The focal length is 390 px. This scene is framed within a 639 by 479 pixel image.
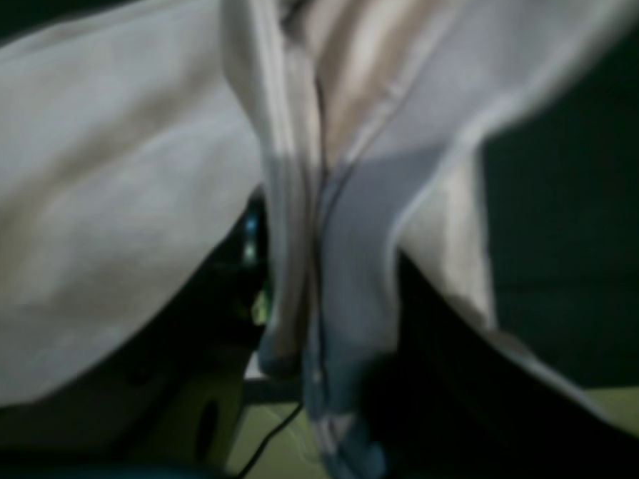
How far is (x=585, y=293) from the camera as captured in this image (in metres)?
0.17

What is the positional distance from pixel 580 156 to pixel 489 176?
0.04m

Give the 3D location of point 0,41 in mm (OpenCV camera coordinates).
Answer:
(-137, -85, 161)

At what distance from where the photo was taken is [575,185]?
0.516ft

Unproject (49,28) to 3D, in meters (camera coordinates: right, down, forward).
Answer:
(-0.111, -0.086, 0.156)

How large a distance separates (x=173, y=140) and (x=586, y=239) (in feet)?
0.57

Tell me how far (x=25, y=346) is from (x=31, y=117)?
0.364 feet

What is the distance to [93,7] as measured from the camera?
15.4 centimetres

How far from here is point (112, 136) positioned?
160 millimetres

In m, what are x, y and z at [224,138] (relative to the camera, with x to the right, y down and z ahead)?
(-0.037, -0.040, 0.152)

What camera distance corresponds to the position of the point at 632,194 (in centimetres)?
15.6

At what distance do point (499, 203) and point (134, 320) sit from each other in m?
0.17

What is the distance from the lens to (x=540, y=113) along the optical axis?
0.15 meters

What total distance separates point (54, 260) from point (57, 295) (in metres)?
0.02

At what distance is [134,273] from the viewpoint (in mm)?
167

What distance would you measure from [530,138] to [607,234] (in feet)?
0.17

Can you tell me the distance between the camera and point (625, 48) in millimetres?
141

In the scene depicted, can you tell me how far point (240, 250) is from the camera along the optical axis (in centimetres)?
8.7
